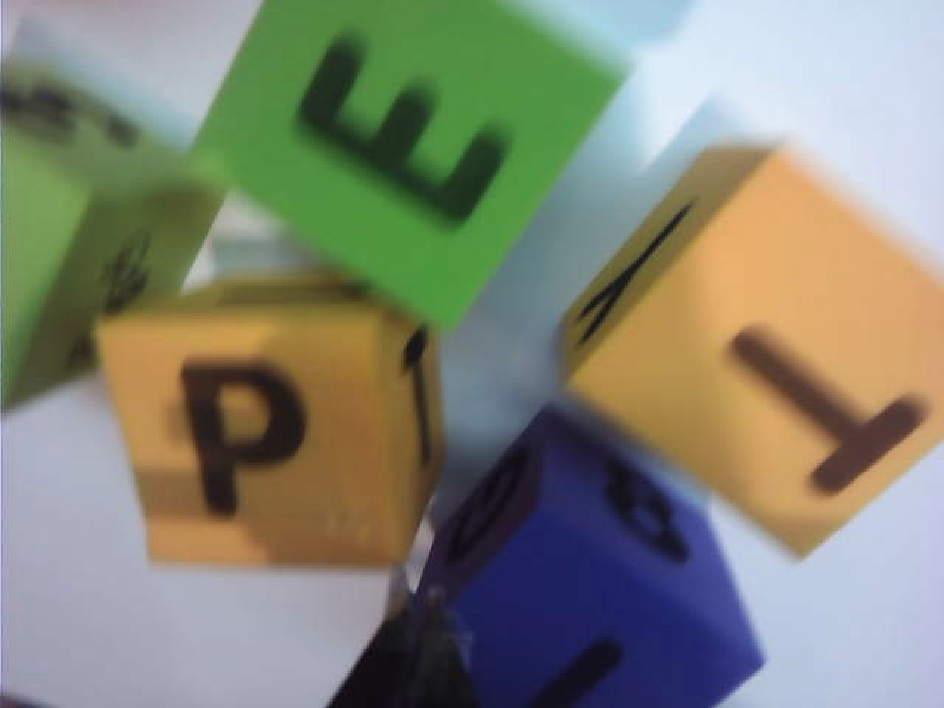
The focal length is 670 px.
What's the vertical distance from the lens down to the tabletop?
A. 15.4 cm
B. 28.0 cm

A. 15.4 cm

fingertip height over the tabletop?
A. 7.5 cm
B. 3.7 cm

A. 7.5 cm

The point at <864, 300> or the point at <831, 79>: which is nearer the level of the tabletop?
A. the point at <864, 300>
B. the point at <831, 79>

B. the point at <831, 79>

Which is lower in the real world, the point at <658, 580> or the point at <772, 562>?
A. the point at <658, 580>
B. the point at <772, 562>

B. the point at <772, 562>

